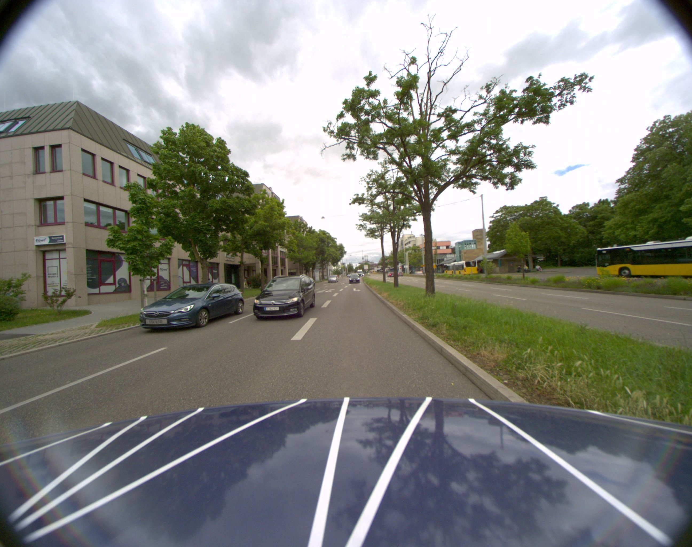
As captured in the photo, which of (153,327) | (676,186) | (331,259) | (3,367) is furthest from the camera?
(331,259)

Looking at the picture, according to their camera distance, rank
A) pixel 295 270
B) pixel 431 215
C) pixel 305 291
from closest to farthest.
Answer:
pixel 305 291 < pixel 431 215 < pixel 295 270

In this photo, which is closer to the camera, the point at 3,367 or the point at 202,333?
the point at 3,367

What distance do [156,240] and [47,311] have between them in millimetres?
9050

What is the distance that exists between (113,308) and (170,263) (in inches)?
339

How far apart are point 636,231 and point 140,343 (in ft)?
127

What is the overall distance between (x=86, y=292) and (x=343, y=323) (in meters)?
18.0

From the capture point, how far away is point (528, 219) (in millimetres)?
39067

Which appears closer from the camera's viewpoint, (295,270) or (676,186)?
(676,186)

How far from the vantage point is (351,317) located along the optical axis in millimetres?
9343

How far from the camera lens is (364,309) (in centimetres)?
1127

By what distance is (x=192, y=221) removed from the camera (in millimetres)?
14591

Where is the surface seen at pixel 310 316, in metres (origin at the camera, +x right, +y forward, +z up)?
(-1.58, 10.29, -1.68)

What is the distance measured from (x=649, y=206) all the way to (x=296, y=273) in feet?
183

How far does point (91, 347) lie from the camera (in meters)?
6.47

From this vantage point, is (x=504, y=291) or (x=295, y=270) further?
(x=295, y=270)

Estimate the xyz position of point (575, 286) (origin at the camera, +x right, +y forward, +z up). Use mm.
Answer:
(15514, 16513, -709)

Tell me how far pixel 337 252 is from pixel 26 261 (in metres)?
57.5

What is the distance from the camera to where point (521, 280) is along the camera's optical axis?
23806 millimetres

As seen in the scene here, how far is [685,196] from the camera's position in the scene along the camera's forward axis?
749 inches

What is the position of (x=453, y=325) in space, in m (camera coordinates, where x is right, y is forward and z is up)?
(2.71, 6.22, -1.25)

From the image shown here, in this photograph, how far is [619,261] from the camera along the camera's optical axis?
22.6m

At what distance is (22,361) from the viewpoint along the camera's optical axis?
5415 mm
